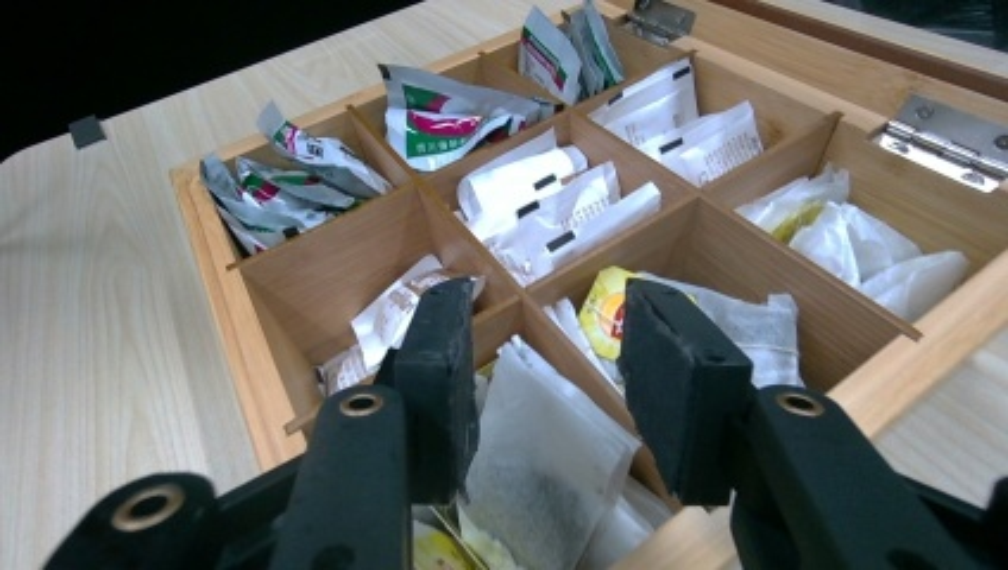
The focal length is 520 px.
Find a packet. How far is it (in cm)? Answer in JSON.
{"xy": [319, 162], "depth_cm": 20.3}
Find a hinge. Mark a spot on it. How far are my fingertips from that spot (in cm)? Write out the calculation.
Where the fingertips would meet: pixel (543, 314), depth ≈ 11.2 cm
Hinge: pixel (935, 136), depth ≈ 17.4 cm
Forward = object depth − fingertip depth = 17.4 − 11.2 = 6.2 cm
Right of the fingertips ≈ 13.8 cm
Down from the fingertips ≈ -5.7 cm
Total distance = √(forward² + right² + down²) = √(6.2² + 13.8² + (-5.7)²) = 16.2 cm
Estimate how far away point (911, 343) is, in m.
0.125
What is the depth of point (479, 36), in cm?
43.4
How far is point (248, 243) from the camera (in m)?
0.188
